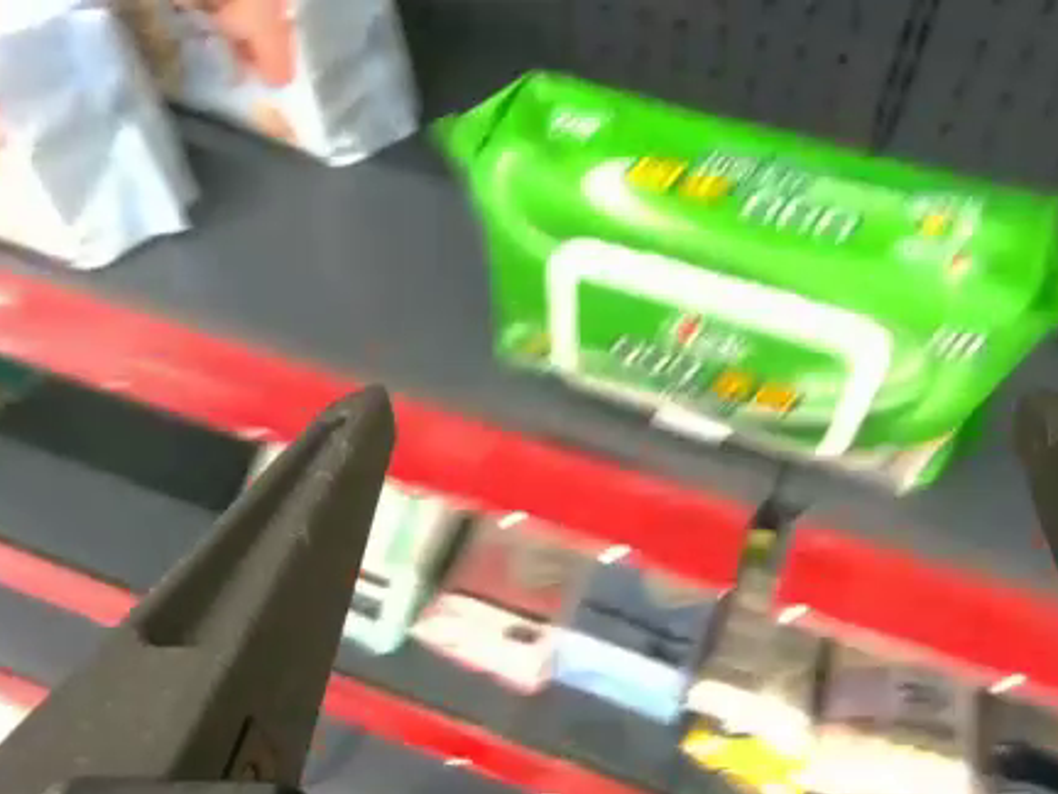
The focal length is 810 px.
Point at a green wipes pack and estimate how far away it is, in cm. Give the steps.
Pixel: (762, 270)
Edge pixels: (480, 220), (1025, 355)
Span in the image = √((1025 − 480)² + (355 − 220)²) = 561 px
Real span ≈ 18.4 cm
Depth = focal length × real span ÷ span in the image = 810 × 18.4 ÷ 561 = 26.6 cm
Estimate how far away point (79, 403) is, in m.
0.85
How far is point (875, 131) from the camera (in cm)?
48.9
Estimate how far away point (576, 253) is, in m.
0.27
